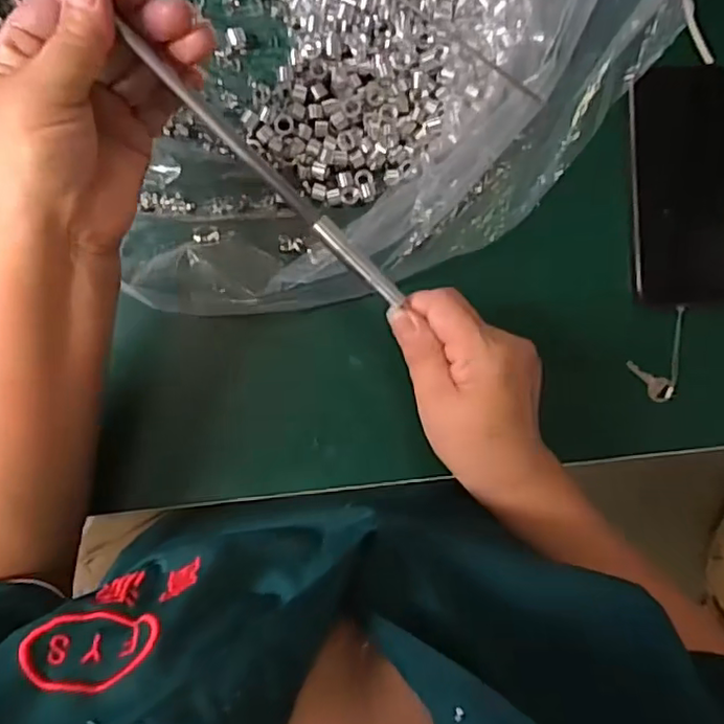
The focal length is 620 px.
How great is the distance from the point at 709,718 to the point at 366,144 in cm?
34.3

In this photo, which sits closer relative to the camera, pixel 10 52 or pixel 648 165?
pixel 10 52

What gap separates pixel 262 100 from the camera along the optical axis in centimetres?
39.6

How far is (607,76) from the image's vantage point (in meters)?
0.384

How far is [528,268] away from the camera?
46.9cm

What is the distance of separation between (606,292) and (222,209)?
268 millimetres

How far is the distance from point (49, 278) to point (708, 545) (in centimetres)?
131.2

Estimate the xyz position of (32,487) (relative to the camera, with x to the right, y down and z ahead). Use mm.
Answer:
(-164, 62, 312)

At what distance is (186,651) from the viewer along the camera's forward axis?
217 mm

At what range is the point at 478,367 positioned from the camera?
0.327 meters

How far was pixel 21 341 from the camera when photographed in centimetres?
28.9

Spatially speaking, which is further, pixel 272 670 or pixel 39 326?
pixel 39 326

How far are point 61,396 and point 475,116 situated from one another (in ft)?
0.963

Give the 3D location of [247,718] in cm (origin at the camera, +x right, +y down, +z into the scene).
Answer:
(-3.4, 10.6, 18.7)

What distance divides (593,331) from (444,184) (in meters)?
0.150

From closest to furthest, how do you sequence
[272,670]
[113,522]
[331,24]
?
[272,670], [331,24], [113,522]

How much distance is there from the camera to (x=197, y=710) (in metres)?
0.180

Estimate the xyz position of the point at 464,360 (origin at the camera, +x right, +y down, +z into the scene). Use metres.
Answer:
(0.054, -0.001, 0.330)

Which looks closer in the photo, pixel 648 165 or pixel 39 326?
pixel 39 326

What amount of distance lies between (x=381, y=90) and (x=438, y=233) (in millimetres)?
97

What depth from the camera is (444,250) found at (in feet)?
1.356

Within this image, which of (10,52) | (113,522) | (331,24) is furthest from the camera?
(113,522)

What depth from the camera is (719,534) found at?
119.6cm
